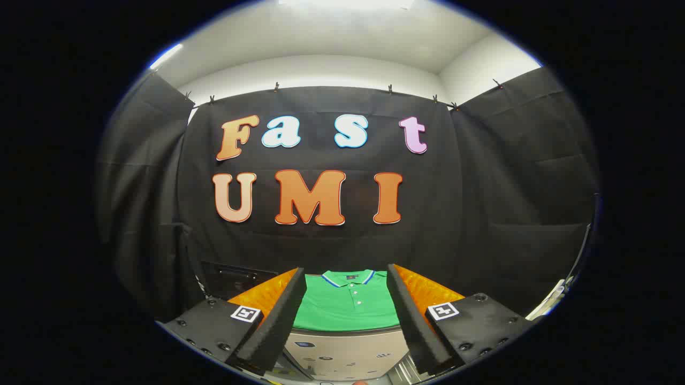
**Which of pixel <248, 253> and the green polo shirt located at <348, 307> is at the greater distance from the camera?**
pixel <248, 253>

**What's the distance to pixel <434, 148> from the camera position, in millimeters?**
about 1032mm

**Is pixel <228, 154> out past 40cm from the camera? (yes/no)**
yes

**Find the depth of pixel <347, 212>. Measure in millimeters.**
about 935mm

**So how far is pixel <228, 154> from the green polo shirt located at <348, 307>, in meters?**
about 1.081m

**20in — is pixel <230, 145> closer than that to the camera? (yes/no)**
no

